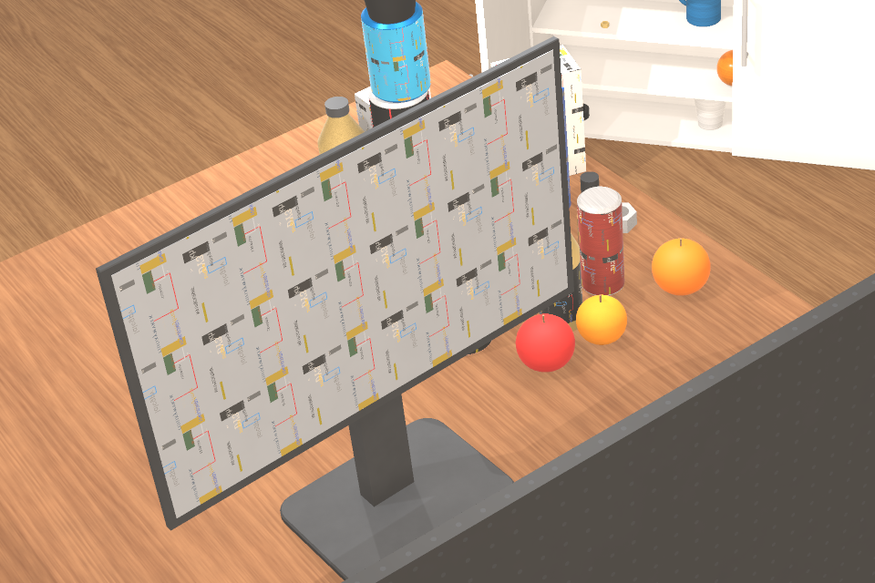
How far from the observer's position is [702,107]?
3.903 meters

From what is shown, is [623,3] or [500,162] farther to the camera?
[623,3]

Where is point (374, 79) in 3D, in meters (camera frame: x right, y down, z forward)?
(-0.077, -0.257, 2.153)

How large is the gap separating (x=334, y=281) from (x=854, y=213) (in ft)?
7.217

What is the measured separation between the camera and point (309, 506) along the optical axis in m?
1.930

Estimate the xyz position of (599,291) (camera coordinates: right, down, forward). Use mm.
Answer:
(197, -1, 2166)

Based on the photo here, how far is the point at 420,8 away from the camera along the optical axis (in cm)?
211.8

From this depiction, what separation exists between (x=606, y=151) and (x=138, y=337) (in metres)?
2.463

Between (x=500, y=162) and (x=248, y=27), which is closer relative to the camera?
(x=500, y=162)

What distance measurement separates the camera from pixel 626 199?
232.5 centimetres

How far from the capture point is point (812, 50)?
364.8 cm

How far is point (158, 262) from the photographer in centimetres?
155.9

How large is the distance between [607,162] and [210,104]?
0.992m

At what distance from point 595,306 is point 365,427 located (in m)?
0.367

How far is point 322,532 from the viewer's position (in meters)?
1.899

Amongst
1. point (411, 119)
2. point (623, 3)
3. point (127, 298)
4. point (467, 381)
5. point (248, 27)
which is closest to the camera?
point (127, 298)

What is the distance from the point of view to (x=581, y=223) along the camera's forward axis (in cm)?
211.8
